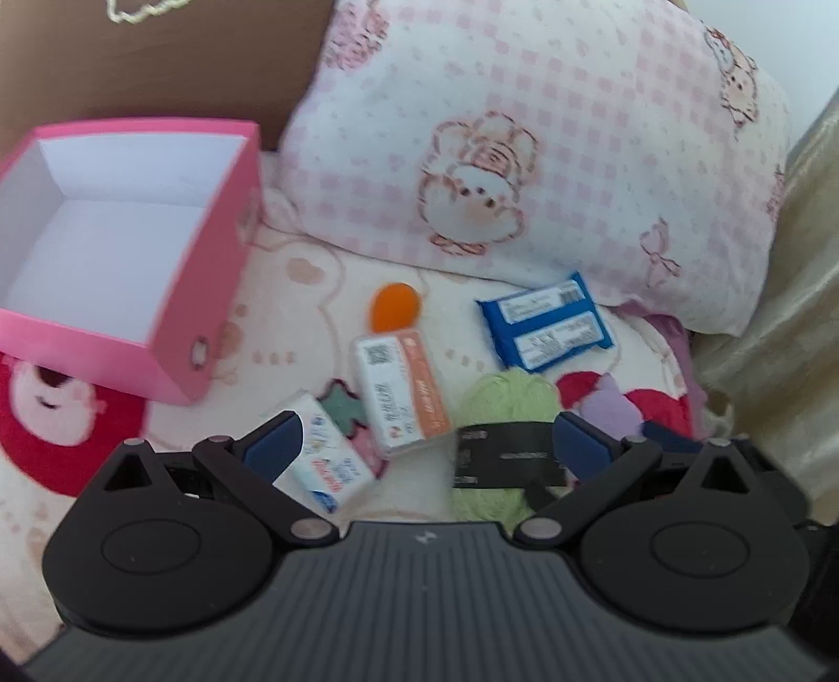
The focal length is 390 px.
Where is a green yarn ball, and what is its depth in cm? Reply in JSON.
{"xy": [514, 394], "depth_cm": 24.9}
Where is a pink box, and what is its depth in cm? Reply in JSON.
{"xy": [129, 223], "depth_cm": 30.9}
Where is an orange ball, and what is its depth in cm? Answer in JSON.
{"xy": [397, 304], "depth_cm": 30.9}
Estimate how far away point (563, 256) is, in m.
0.369
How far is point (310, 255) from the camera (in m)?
0.345
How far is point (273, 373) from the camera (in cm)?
28.5
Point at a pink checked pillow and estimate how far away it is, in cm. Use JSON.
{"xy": [519, 143], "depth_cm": 32.0}
